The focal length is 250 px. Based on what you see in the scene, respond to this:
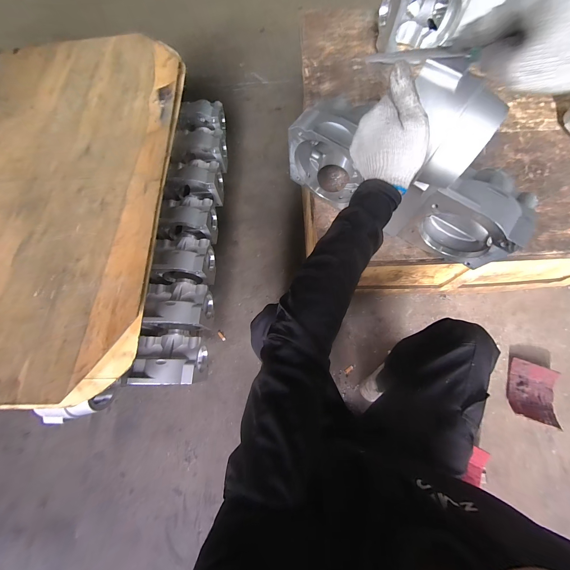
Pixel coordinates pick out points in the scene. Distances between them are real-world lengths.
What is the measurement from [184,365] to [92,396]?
0.213 meters

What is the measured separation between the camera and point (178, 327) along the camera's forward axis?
81.7 cm

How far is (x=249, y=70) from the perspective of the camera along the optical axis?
1512mm

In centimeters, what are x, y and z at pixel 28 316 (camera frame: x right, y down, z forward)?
(-54.9, 6.7, 54.4)

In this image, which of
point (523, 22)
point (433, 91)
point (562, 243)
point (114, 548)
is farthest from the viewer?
point (114, 548)

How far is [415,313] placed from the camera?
100.5 cm

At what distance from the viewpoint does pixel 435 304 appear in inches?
40.22

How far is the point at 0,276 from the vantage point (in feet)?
1.829

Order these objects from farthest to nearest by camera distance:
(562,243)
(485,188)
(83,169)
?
(83,169)
(562,243)
(485,188)

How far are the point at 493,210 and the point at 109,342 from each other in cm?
74.8

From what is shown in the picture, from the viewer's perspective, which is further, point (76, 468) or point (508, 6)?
point (76, 468)

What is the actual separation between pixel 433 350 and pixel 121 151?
0.907m

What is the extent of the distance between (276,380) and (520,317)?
119.9 cm

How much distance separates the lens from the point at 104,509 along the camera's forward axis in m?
0.847

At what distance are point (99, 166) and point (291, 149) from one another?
0.506 metres

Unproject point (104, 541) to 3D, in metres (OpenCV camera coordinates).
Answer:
(-0.587, 0.834, 0.828)

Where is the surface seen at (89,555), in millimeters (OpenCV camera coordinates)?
(-627, 870, 816)

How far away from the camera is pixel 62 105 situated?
712mm

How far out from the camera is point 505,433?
0.863 metres

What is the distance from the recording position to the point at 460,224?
53.7 centimetres

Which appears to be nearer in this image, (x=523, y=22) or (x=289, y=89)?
(x=523, y=22)

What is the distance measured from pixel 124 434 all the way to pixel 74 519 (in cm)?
28.4

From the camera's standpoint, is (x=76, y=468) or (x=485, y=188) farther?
(x=76, y=468)
